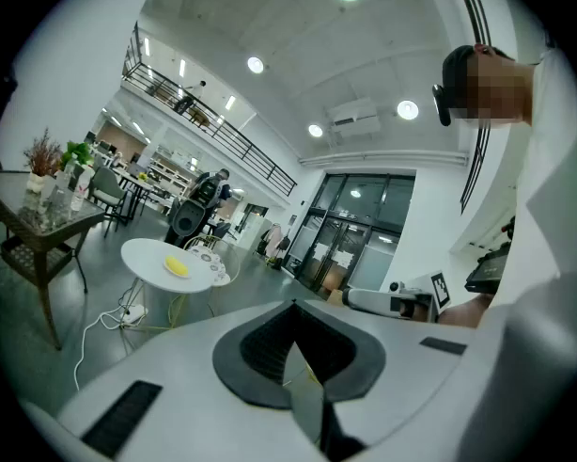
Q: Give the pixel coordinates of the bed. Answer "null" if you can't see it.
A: null
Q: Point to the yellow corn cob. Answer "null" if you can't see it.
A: (177, 265)
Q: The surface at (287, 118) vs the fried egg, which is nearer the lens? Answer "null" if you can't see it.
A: null
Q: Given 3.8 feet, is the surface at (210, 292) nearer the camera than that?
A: no
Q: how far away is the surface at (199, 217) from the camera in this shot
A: 5.5 feet
